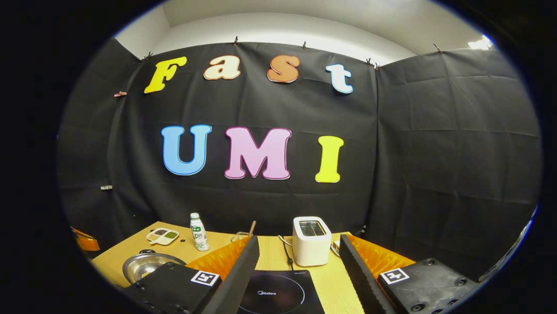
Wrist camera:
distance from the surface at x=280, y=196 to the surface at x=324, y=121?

0.583 metres

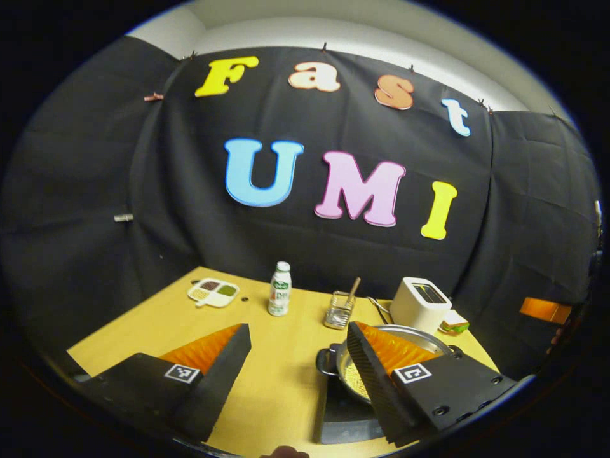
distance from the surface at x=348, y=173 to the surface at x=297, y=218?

0.295 metres

